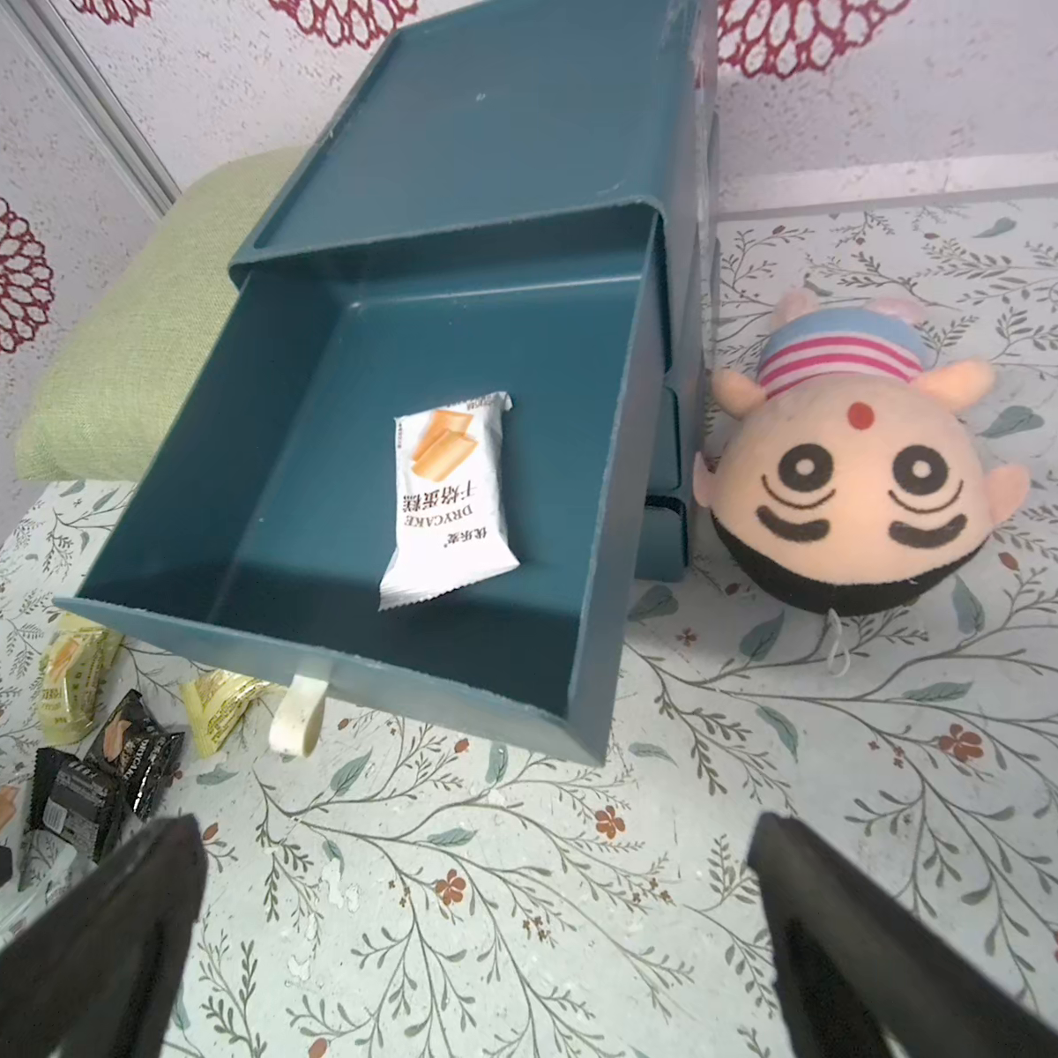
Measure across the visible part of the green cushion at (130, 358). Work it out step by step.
Actual size: about 33.2 cm
Edge pixels: (63, 479), (242, 159)
Size in pixels = sqrt((242 - 63)^2 + (479 - 159)^2) = 367 px
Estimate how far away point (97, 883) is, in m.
0.08
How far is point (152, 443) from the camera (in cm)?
45.4
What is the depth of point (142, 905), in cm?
8.2
